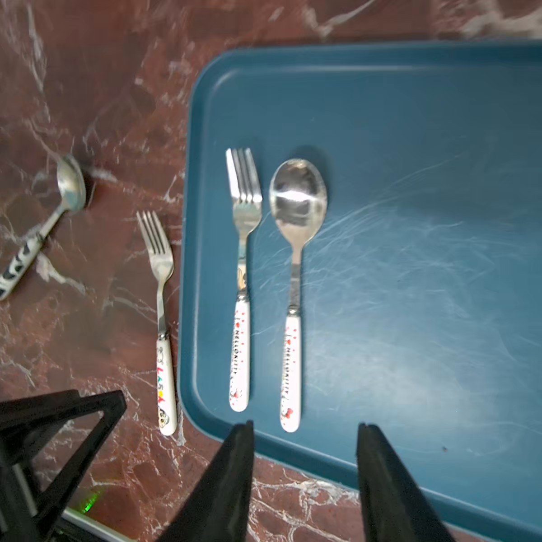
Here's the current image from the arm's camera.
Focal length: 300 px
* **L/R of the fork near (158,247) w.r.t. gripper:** left
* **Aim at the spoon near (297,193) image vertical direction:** up
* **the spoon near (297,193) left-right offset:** left: 0.6 centimetres
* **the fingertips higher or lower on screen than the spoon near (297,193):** lower
